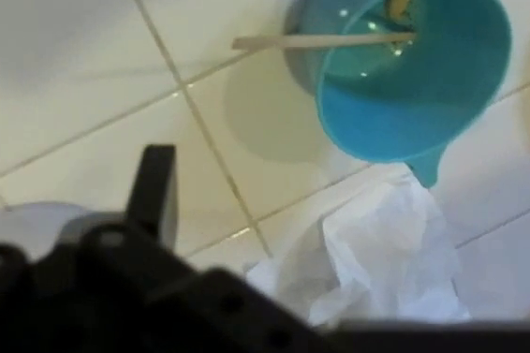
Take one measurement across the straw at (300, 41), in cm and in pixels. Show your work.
Actual size ≈ 9.8 cm
Opposite edges: (232, 43), (412, 39)
Size in pixels = √((412 - 232)² + (43 - 39)²) = 180 px
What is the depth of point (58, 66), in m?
0.328
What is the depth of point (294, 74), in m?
0.370
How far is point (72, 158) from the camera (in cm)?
35.8
